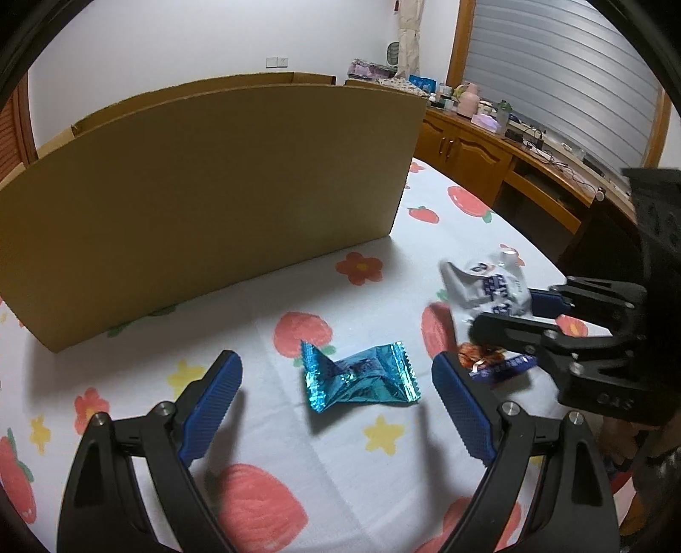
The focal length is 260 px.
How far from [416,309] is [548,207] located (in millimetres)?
1146

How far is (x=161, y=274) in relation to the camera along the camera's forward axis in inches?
4.92

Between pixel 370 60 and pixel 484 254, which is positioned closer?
pixel 484 254

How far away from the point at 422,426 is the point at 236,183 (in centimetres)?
15.5

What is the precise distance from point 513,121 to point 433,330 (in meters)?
1.680

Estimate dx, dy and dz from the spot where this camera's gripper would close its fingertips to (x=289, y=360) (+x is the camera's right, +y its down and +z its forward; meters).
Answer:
(-0.026, 0.008, 0.005)

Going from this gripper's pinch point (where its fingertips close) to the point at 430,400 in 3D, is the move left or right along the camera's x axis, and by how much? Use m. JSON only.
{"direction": "right", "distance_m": 0.051}

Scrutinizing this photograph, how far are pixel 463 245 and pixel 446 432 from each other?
0.577 ft

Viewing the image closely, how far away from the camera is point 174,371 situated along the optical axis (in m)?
0.119

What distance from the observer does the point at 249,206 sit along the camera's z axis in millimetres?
129

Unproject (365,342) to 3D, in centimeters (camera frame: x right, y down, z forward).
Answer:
(1.6, 3.5, 14.9)

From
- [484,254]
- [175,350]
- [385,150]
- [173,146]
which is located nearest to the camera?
[173,146]

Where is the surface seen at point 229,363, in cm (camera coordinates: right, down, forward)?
(-4.5, 3.4, 9.8)

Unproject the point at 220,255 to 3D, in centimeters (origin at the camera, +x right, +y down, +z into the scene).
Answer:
(-6.9, -1.6, 14.2)

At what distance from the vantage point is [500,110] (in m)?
1.063

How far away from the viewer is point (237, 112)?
88 mm

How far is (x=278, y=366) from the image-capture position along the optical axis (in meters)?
0.132

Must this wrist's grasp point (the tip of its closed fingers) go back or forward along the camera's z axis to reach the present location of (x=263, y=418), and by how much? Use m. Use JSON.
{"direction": "back", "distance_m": 0.019}

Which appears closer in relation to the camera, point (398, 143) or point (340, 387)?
point (340, 387)

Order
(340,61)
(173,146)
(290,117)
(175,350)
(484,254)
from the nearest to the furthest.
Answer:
(173,146) → (290,117) → (175,350) → (484,254) → (340,61)

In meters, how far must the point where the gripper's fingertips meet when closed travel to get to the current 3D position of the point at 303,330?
0.029

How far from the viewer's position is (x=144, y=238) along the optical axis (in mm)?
103

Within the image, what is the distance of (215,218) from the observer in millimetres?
123

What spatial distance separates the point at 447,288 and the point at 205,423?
145 mm

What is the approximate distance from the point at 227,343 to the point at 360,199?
0.410ft

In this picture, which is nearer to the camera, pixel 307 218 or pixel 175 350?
pixel 175 350

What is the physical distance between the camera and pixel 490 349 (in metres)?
0.132
